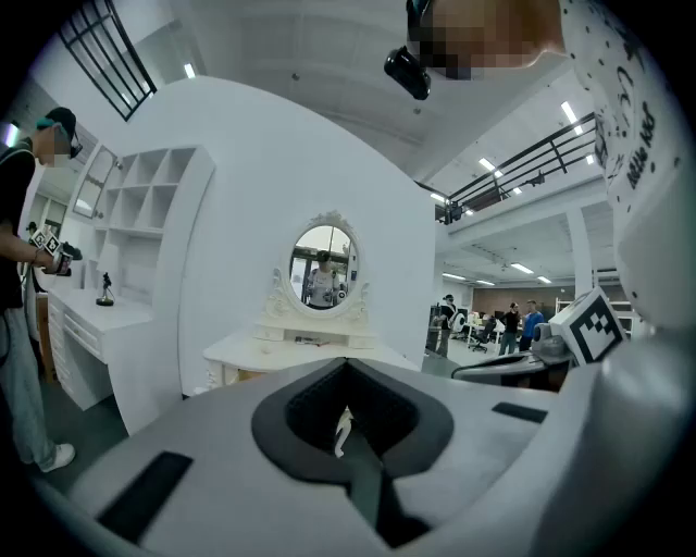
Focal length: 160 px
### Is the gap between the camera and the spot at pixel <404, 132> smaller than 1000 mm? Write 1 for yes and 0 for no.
0

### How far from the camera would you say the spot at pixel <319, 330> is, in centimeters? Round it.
~93 cm

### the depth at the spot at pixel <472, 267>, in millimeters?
~4501 mm

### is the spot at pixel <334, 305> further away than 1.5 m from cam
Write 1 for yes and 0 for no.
0

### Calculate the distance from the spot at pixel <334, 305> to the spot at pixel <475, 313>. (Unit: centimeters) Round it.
~709 cm

